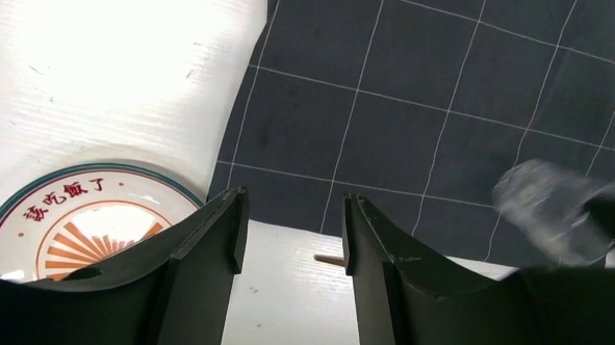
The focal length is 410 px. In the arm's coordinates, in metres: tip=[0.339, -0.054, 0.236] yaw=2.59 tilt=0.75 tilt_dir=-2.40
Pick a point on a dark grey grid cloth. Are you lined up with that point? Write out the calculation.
Dark grey grid cloth: pixel (449, 43)
Spot straight below the gripper: (241, 133)
Offset right in the picture ≈ 0.195 m
Offset up in the picture ≈ 0.082 m
Picture right, in the arm's axes = (cos(yaw), sin(yaw)) = (cos(2.59), sin(2.59)) = (-0.852, 0.524)
Picture up, in the arm's axes = (-sin(yaw), cos(yaw)) = (-0.524, -0.852)
Move = offset right × picture right + offset up × picture up = 0.195 × (-0.852, 0.524) + 0.082 × (-0.524, -0.852) = (-0.209, 0.032) m
New position = tip + move = (0.339, -0.054) + (-0.209, 0.032) = (0.130, -0.022) m
Length of the move = √((-0.209)² + 0.032²) = 0.211 m
Lined up (within 0.02 m)? 0.211 ≥ 0.02, so no
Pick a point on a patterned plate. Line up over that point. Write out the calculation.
Patterned plate: pixel (78, 214)
Spot straight below the gripper: (241, 133)
Offset right in the picture ≈ -0.139 m
Offset up in the picture ≈ -0.067 m
Picture right, in the arm's axes = (cos(yaw), sin(yaw)) = (cos(2.59), sin(2.59)) = (-0.852, 0.524)
Picture up, in the arm's axes = (-sin(yaw), cos(yaw)) = (-0.524, -0.852)
Move = offset right × picture right + offset up × picture up = -0.139 × (-0.852, 0.524) + (-0.067) × (-0.524, -0.852) = (0.154, -0.016) m
New position = tip + move = (0.339, -0.054) + (0.154, -0.016) = (0.493, -0.070) m
Length of the move = √(0.154² + (-0.016)²) = 0.155 m
Lined up to begin with (within 0.02 m)? 0.155 ≥ 0.02, so no
